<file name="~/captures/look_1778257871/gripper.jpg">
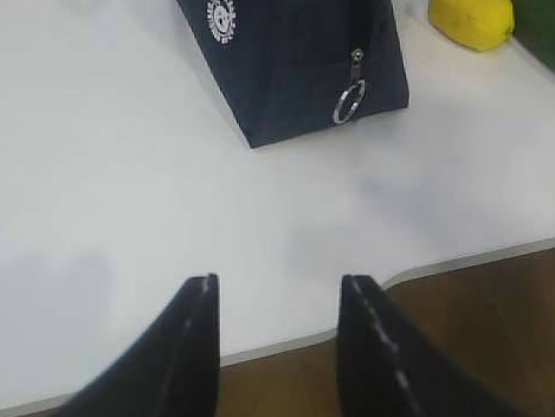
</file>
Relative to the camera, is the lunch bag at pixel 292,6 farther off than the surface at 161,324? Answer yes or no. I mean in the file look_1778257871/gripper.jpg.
Yes.

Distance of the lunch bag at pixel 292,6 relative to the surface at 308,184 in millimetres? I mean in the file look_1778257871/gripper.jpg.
Best guess: 113mm.

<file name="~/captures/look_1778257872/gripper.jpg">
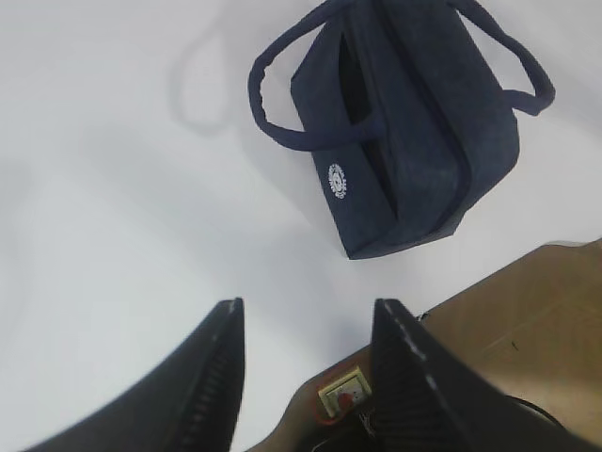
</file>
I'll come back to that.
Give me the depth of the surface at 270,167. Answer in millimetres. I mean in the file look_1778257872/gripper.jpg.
I'd estimate 523mm.

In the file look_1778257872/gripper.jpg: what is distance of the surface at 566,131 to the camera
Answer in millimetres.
Looks like 587mm.

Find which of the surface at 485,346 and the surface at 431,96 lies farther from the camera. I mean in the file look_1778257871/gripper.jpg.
The surface at 485,346 is deeper.

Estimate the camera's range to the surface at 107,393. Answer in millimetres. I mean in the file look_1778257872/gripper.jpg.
About 431mm.

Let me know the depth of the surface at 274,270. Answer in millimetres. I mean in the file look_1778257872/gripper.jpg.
It's about 487mm away.

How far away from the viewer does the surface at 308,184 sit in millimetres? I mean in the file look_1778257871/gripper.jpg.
Somewhere near 369mm.

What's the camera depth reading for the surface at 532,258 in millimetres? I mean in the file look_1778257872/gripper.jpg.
Roughly 546mm from the viewpoint.

